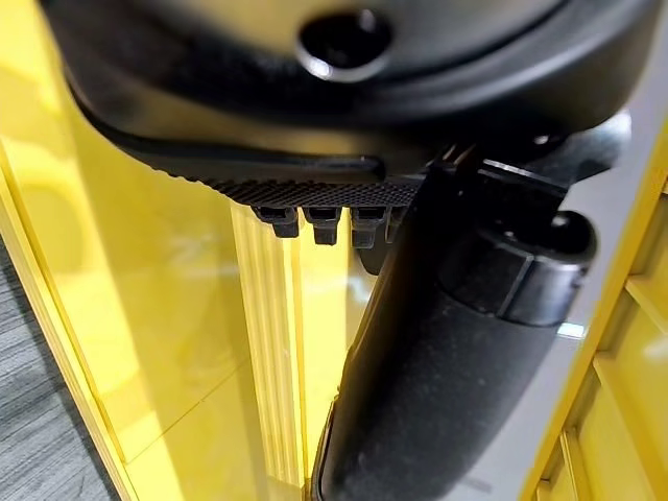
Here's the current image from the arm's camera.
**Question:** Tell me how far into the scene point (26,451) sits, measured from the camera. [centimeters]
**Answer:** 52.6 cm.

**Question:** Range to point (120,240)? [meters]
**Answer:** 0.463 m.

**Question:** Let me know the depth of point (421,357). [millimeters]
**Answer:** 70 mm.

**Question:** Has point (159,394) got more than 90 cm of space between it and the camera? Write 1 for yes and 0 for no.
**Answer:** 0

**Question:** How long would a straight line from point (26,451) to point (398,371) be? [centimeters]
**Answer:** 78.3 cm.

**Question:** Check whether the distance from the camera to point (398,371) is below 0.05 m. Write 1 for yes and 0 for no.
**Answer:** 0

